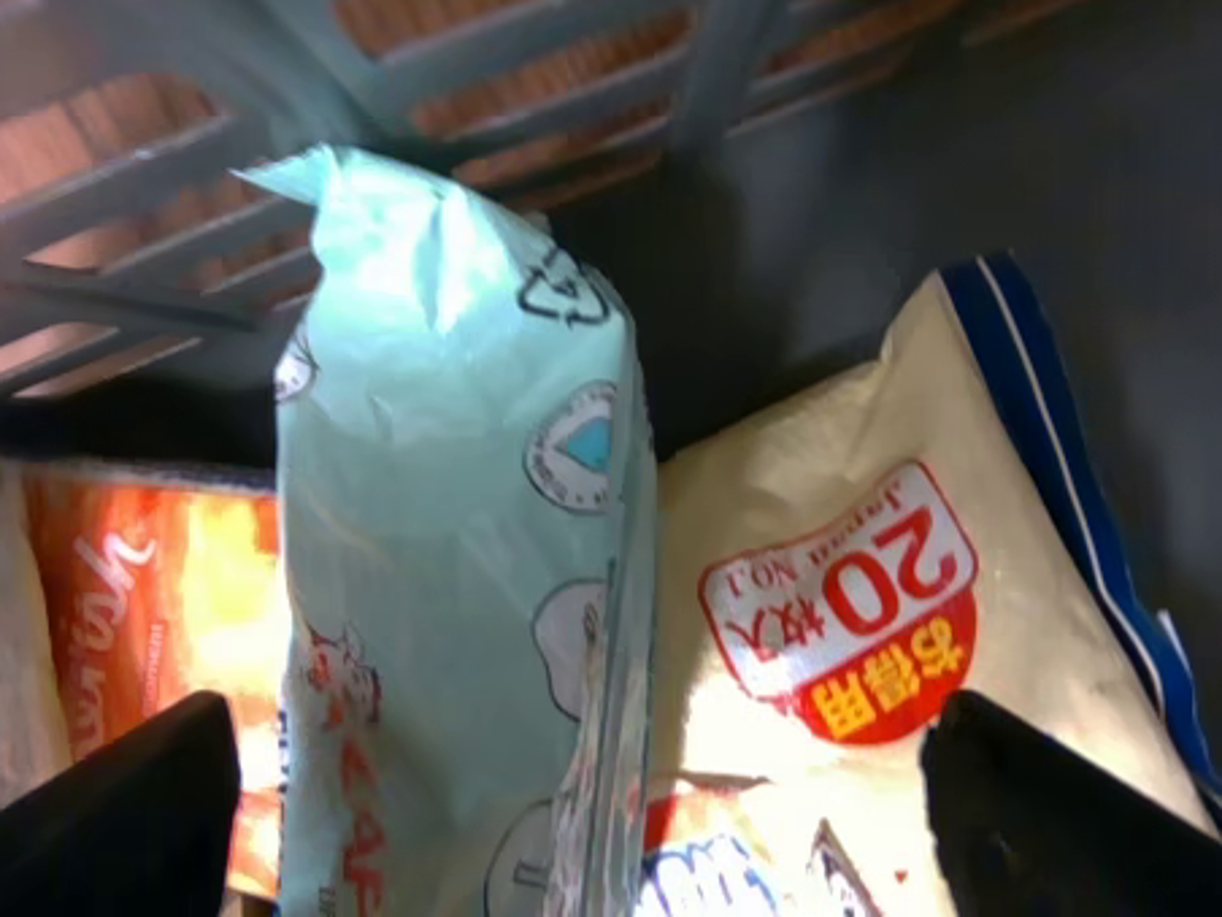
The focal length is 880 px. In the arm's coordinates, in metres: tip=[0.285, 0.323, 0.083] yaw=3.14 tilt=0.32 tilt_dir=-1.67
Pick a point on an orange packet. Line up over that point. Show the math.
Orange packet: pixel (155, 542)
Where the gripper would land: (566, 742)
Gap right in the image ≈ -0.052 m
Gap up in the image ≈ 0.017 m
Image right, in the arm's axes = (cos(yaw), sin(yaw)) = (cos(3.14), sin(3.14)) = (-1.000, 0.002)
Image up, in the arm's axes = (-sin(yaw), cos(yaw)) = (-0.002, -1.000)
Move = gap right · image right + gap up · image up = -0.052 · (-1.000, 0.002) + 0.017 · (-0.002, -1.000) = (0.052, -0.017) m
Target = tip + move = (0.285, 0.323) + (0.052, -0.017) = (0.337, 0.306) m
Distance to move = √(0.052² + (-0.017)²) = 0.055 m
Already lined up (within 0.02 m)? 0.055 ≥ 0.02, so no
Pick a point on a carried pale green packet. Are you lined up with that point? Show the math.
Carried pale green packet: pixel (469, 472)
Where the gripper would land: (566, 742)
Gap right in the image ≈ -0.009 m
Gap up in the image ≈ 0.032 m
Image right, in the arm's axes = (cos(yaw), sin(yaw)) = (cos(3.14), sin(3.14)) = (-1.000, 0.002)
Image up, in the arm's axes = (-sin(yaw), cos(yaw)) = (-0.002, -1.000)
Move = gap right · image right + gap up · image up = -0.009 · (-1.000, 0.002) + 0.032 · (-0.002, -1.000) = (0.009, -0.032) m
Target = tip + move = (0.285, 0.323) + (0.009, -0.032) = (0.294, 0.291) m
Distance to move = √(0.009² + (-0.032)²) = 0.033 m
Lined up (within 0.02 m)? 0.033 ≥ 0.02, so no
